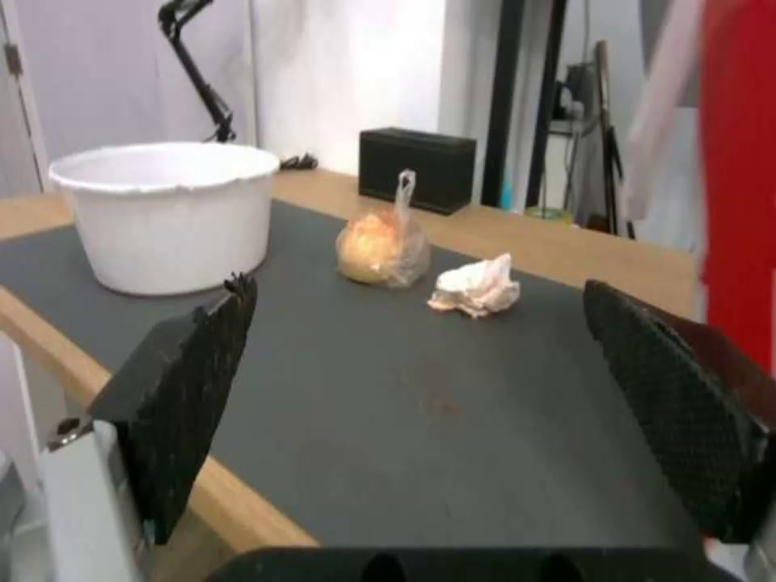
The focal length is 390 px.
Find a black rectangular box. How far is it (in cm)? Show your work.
Pixel: (440, 160)
Opposite edges: (358, 162), (472, 179)
Size in pixels = √((472 - 358)² + (179 - 162)²) = 115 px
Real size ≈ 22.7 cm
Depth = focal length · real size / size in pixels = 390 · 22.7 / 115 = 77.0 cm
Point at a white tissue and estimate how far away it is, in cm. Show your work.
Pixel: (481, 289)
Opposite edges: (429, 304), (511, 279)
Size in pixels = √((511 - 429)² + (304 - 279)²) = 86 px
Real size ≈ 9.5 cm
Depth = focal length · real size / size in pixels = 390 · 9.5 / 86 = 43.1 cm
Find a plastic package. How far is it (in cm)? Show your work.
Pixel: (384, 249)
Opposite edges: (336, 242), (418, 226)
Size in pixels = √((418 - 336)² + (242 - 226)²) = 84 px
Real size ≈ 9.9 cm
Depth = focal length · real size / size in pixels = 390 · 9.9 / 84 = 46.0 cm
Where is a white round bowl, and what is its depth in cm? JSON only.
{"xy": [170, 215], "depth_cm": 37.6}
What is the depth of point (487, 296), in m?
0.42
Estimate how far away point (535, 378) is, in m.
0.35
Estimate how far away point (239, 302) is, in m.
0.11
